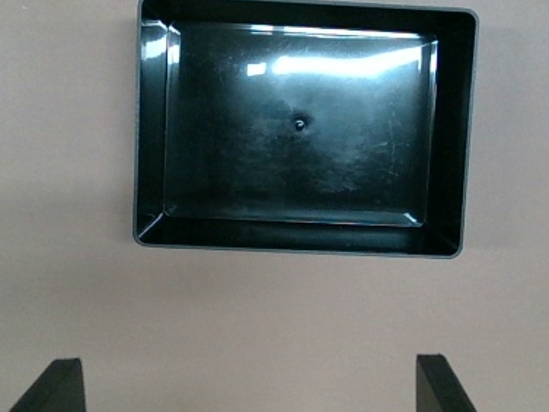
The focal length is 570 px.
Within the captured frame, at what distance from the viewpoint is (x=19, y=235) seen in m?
0.66

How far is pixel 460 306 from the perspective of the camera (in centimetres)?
67.1

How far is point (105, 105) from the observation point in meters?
0.64

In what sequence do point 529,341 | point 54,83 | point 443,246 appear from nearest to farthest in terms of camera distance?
point 443,246 → point 54,83 → point 529,341

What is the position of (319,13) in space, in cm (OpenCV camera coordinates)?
(4.6, -19.6, 55.8)

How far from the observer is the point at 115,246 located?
0.66 meters

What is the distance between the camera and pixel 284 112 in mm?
635

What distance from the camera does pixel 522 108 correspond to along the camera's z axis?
631 mm

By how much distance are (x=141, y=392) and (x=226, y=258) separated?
0.19 metres

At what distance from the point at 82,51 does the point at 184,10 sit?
13.8 cm

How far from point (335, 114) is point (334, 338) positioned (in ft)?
0.87

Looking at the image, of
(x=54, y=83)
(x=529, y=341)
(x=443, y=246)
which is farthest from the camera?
(x=529, y=341)

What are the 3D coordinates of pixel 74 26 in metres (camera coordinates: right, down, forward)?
(-0.224, -0.201, 0.620)

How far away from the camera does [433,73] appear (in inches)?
24.52

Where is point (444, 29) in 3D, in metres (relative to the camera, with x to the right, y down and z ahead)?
(0.181, -0.187, 0.581)

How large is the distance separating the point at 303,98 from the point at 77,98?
0.839 ft

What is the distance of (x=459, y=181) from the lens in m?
0.57

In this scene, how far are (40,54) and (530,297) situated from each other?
633 mm

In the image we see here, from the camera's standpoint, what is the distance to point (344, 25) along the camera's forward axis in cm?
59.9

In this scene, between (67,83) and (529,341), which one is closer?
(67,83)

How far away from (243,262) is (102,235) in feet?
0.55

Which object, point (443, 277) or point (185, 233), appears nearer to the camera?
point (185, 233)
